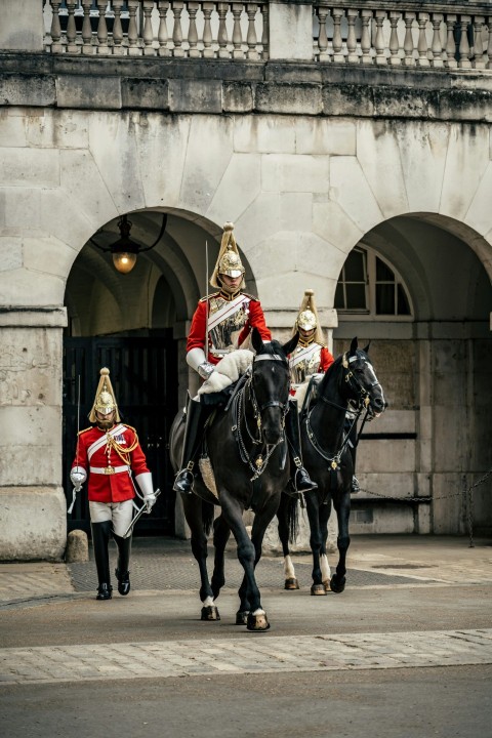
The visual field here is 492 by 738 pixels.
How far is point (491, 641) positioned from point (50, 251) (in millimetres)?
8658

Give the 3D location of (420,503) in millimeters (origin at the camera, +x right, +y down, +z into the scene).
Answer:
(2390, 1843, 22500)

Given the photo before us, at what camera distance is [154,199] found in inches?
730

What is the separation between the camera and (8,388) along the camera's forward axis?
18.0 m

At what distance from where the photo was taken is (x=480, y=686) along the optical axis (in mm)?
9312

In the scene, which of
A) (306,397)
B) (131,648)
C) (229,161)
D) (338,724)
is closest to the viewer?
(338,724)

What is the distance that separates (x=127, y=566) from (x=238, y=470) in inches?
103

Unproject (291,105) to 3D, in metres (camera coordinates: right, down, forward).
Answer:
(0.52, -3.03, 18.91)

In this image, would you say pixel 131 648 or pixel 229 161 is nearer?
pixel 131 648

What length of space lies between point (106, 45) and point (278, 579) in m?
6.41

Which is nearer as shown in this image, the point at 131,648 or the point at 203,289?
the point at 131,648

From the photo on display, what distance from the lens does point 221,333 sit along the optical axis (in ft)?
44.1

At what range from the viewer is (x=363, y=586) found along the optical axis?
15.7 meters

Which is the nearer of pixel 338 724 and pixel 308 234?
pixel 338 724

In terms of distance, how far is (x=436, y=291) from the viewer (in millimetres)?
22438

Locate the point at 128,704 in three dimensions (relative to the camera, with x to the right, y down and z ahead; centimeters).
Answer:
(-63, 179, 877)

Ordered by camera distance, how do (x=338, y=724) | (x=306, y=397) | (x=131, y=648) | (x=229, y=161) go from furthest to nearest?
1. (x=229, y=161)
2. (x=306, y=397)
3. (x=131, y=648)
4. (x=338, y=724)

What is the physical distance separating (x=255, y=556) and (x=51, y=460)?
19.6ft

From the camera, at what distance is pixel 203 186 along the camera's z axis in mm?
18688

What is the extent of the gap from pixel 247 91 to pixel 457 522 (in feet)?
23.1

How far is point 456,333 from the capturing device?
2256 cm

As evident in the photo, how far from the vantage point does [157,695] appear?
29.7 ft

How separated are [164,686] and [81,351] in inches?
451
